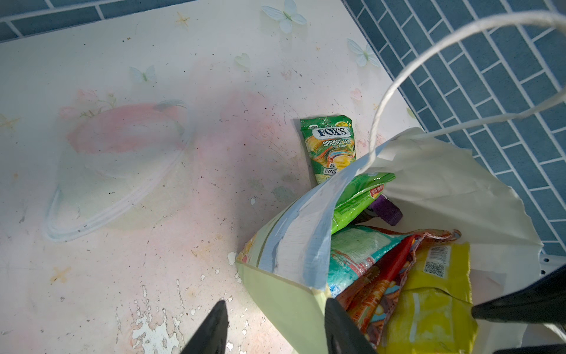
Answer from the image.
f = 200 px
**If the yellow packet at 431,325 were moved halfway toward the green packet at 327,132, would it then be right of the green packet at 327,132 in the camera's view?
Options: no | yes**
yes

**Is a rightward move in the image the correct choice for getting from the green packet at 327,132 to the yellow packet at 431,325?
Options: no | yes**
yes

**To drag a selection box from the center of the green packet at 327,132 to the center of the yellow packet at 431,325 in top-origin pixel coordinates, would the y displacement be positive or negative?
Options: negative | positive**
positive

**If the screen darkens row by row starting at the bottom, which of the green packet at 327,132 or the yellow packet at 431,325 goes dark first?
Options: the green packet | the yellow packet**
the yellow packet

